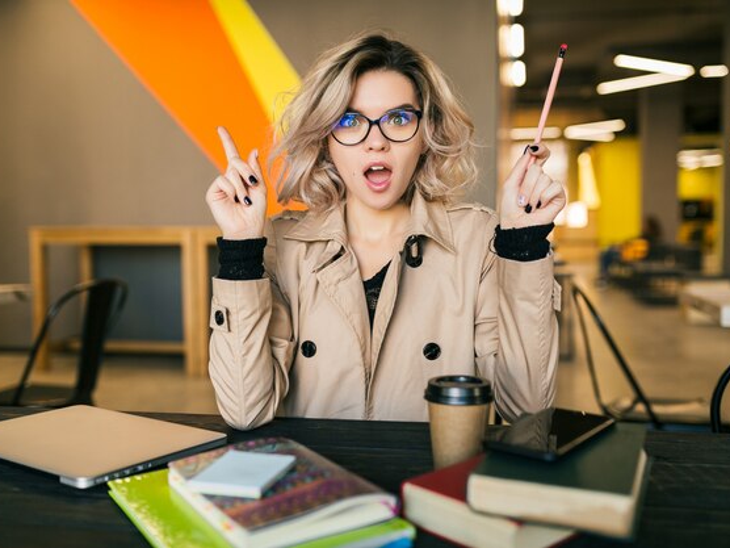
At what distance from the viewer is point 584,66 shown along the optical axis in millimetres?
11405

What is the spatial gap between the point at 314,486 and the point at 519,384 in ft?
2.17

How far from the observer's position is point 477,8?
4739mm

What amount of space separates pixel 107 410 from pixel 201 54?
14.7ft

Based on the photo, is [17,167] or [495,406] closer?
[495,406]

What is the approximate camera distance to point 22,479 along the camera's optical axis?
89 centimetres

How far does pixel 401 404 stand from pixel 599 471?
75cm

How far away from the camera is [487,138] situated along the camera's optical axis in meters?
4.68

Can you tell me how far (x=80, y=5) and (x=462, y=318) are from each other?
5.03 m

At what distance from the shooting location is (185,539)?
2.16ft

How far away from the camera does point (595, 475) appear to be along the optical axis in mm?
662

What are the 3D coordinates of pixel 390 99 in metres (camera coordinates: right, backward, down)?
(0.05, -1.39, -0.34)

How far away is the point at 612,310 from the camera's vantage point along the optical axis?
337 inches

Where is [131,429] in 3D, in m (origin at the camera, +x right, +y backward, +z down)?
(-0.33, -1.01, 0.22)

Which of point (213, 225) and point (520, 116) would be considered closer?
point (213, 225)

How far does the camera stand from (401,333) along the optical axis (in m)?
1.41

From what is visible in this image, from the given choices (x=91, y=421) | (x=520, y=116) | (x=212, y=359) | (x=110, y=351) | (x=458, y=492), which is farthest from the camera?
(x=520, y=116)

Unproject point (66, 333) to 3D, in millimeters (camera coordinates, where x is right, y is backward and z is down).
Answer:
(-2347, -5635, 464)

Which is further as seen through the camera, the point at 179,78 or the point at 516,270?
the point at 179,78

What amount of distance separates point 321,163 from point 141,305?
14.2ft

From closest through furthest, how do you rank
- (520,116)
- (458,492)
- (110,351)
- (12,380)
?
(458,492), (12,380), (110,351), (520,116)

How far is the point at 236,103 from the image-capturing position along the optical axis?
5138 millimetres

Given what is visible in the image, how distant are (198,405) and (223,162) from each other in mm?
2089
